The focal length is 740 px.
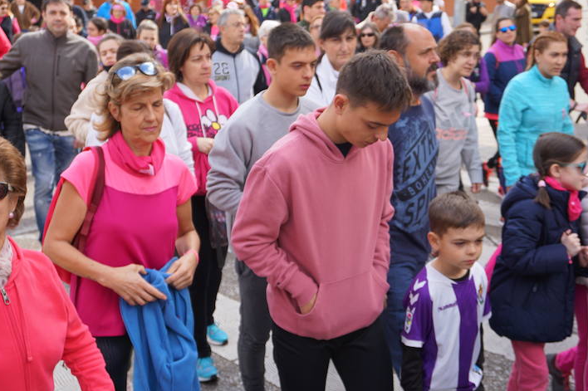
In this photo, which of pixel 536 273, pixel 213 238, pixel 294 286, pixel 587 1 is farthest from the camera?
pixel 587 1

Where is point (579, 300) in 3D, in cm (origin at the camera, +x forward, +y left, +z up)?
(403, -157, -58)

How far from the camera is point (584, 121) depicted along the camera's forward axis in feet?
39.6

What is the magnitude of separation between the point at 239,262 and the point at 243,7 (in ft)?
28.1

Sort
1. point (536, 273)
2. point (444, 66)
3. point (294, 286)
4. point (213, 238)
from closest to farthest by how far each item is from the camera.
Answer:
point (294, 286)
point (536, 273)
point (213, 238)
point (444, 66)

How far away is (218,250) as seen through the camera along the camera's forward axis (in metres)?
4.44

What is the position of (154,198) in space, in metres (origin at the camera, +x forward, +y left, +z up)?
(3.19, 0.59, -0.01)

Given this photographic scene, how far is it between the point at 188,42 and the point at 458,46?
180 centimetres

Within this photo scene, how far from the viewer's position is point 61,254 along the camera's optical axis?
10.0ft

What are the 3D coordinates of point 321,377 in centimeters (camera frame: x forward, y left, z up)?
(309, -12, -76)

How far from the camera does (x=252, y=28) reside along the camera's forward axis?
33.5ft

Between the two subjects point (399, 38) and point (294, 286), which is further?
point (399, 38)

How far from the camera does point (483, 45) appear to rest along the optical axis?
2508 cm

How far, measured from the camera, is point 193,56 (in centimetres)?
473

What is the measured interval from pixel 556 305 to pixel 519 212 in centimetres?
50

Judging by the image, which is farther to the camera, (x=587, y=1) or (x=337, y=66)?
(x=587, y=1)

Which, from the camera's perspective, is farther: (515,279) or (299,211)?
(515,279)

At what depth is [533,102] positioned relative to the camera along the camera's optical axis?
578cm

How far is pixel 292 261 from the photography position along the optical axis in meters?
2.94

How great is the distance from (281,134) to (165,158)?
641 millimetres

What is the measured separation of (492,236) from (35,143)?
14.4ft

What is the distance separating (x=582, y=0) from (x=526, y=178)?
9104mm

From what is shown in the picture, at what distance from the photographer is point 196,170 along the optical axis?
15.2 ft
